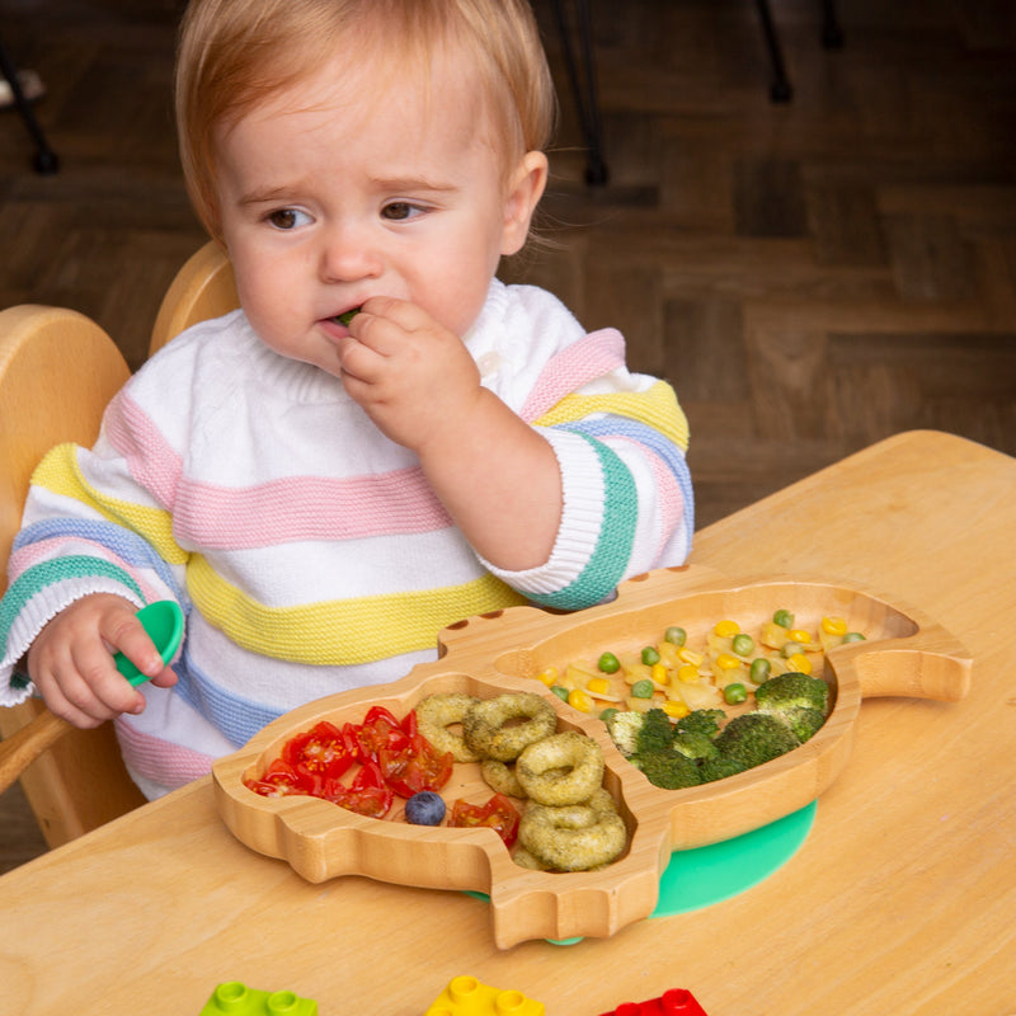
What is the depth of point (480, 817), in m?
1.040
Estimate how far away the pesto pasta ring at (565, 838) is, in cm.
101.2
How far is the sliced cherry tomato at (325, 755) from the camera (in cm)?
105.8
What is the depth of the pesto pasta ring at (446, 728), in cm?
107.1
